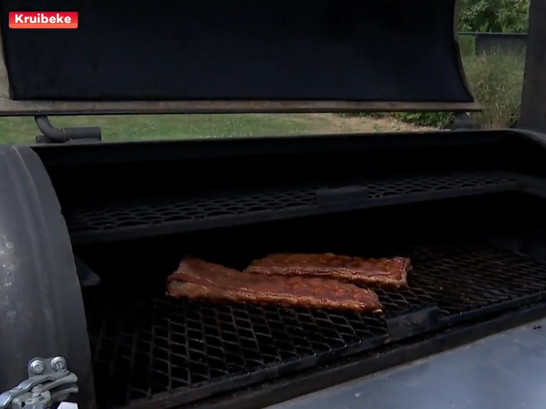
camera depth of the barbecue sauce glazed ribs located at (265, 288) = 1.68 metres
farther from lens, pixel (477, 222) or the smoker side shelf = pixel (477, 222)
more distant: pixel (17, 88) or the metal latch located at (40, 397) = pixel (17, 88)
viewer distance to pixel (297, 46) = 1.80 metres
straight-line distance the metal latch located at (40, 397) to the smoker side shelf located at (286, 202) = 0.67 metres
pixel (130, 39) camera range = 1.59 metres
